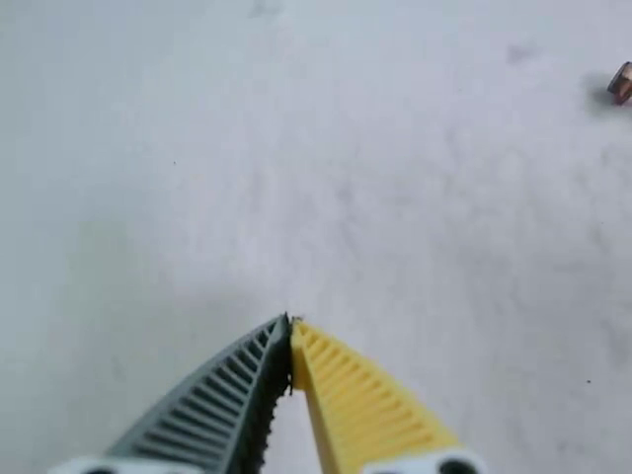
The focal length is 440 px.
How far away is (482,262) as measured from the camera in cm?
17.4

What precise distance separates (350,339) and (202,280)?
0.07m

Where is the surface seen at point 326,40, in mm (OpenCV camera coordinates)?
(4, -101, 229)

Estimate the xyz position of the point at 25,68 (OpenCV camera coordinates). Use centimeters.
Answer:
(-16.2, -9.3, 24.6)

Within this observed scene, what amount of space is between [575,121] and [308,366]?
16.5 cm

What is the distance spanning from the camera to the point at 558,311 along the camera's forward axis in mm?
164

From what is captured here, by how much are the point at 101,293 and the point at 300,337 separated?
0.11 m

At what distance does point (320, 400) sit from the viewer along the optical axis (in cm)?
9.8

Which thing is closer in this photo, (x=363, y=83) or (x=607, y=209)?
(x=607, y=209)

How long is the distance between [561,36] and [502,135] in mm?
66

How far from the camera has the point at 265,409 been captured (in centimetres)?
10.0

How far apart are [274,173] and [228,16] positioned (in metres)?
0.10

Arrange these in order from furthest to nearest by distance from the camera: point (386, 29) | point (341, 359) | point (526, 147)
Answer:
1. point (386, 29)
2. point (526, 147)
3. point (341, 359)

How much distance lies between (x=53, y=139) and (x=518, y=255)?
0.730 ft

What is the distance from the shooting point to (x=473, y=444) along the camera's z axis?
15.0cm

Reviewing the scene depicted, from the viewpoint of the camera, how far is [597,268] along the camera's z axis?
0.554ft

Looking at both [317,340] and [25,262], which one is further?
[25,262]

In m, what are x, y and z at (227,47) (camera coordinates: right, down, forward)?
(-0.048, -0.100, 0.235)

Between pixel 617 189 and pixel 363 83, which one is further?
pixel 363 83

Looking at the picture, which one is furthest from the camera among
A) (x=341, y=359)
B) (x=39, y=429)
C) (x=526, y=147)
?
(x=526, y=147)

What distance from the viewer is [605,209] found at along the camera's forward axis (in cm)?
17.8

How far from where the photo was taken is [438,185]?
0.19 m

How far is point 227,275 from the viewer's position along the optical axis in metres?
0.18
